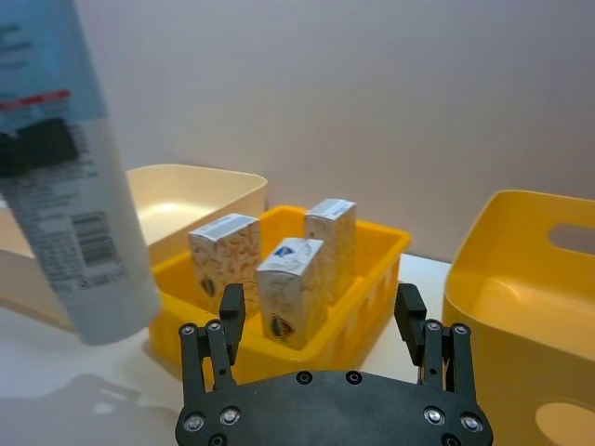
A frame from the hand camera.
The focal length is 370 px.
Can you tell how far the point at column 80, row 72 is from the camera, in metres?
0.160m
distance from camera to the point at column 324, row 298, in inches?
12.6in
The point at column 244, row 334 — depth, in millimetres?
247mm
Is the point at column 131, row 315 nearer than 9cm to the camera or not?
No
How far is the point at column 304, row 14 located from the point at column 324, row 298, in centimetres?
37.9cm
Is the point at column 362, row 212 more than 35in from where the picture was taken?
No
